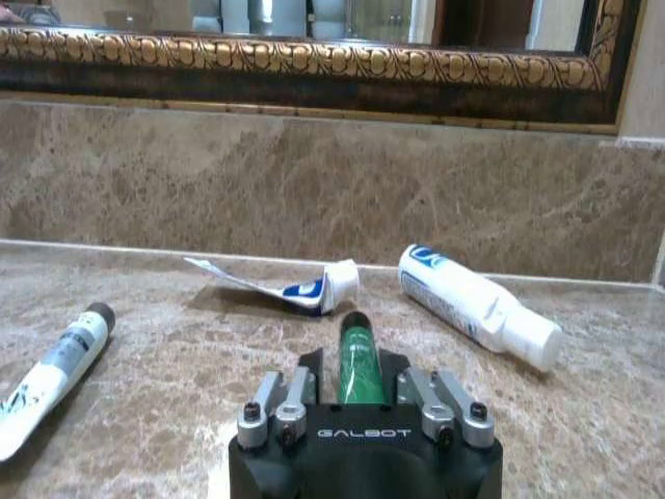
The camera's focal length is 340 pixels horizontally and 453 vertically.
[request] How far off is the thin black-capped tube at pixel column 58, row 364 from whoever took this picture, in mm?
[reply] 189 millimetres, roughly.
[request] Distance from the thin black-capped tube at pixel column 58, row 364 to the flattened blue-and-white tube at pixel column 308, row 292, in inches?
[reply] Around 6.8 inches, point to point.
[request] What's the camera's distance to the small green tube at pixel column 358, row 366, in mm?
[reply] I'd say 199 millimetres.
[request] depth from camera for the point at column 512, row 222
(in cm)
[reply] The camera is 37.5 centimetres from the point at column 512, row 222.
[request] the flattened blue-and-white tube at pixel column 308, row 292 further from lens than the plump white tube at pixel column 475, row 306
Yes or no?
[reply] Yes
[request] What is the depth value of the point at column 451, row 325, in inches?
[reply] Maybe 11.3 inches.
